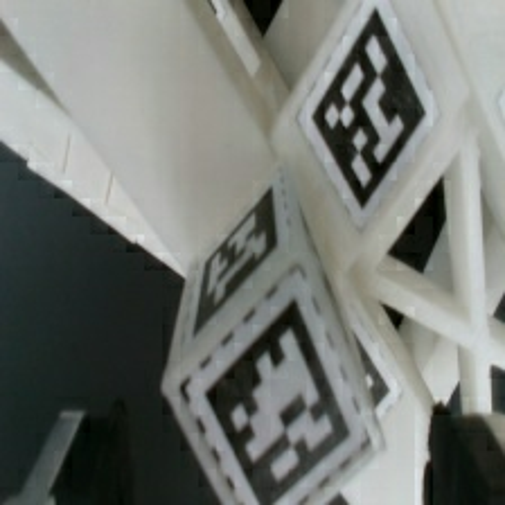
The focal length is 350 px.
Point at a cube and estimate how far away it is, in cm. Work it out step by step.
Pixel: (264, 379)
Edges: (166, 390), (344, 320)
Span in pixels = √((344 − 166)² + (390 − 320)²) = 191 px
Real span ≈ 3.4 cm
Depth = focal length × real span ÷ span in pixels = 350 × 3.4 ÷ 191 = 6.2 cm
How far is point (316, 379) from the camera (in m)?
0.065
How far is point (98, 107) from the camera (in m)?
0.086
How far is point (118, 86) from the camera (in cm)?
8.5
